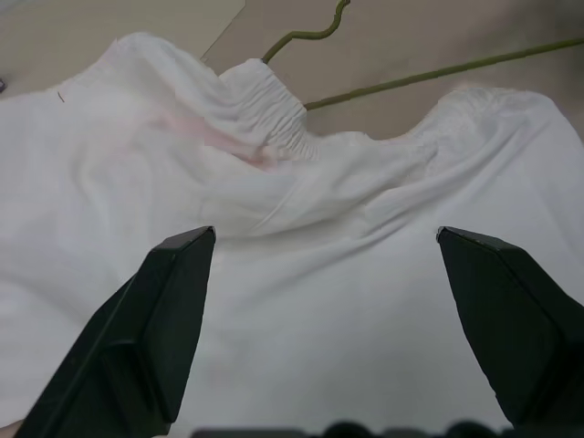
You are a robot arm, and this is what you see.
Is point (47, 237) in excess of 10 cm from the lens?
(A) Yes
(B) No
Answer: (A) Yes
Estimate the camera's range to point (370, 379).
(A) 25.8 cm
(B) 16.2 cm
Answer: (B) 16.2 cm
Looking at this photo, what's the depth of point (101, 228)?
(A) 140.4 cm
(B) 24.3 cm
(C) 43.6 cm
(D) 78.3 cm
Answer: (B) 24.3 cm
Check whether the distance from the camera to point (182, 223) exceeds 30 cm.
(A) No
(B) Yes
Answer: (A) No
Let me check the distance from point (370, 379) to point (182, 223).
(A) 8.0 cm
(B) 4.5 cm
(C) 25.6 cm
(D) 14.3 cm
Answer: (D) 14.3 cm
